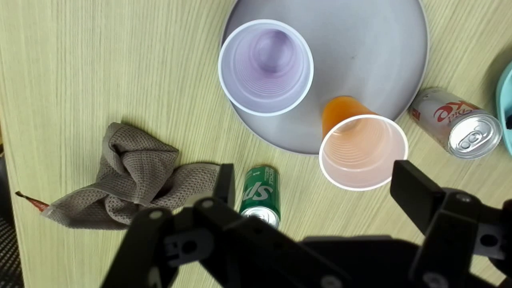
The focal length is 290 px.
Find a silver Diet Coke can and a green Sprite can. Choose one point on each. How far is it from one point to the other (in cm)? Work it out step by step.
Silver Diet Coke can: pixel (465, 128), depth ≈ 31.1 cm
Green Sprite can: pixel (260, 200), depth ≈ 38.2 cm
Gap across the image ≈ 23.6 cm
Depth gap = 38.2 - 31.1 = 7.1 cm
Straight-line distance = sqrt(gap across the image^2 + depth gap^2) = sqrt(23.6^2 + 7.1^2) = 24.6 cm
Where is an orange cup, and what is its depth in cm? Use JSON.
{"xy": [363, 146], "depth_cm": 38.3}
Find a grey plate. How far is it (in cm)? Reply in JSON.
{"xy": [365, 35], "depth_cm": 37.1}
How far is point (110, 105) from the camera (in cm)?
44.2
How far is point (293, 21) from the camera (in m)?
0.370
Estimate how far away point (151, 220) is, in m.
0.102
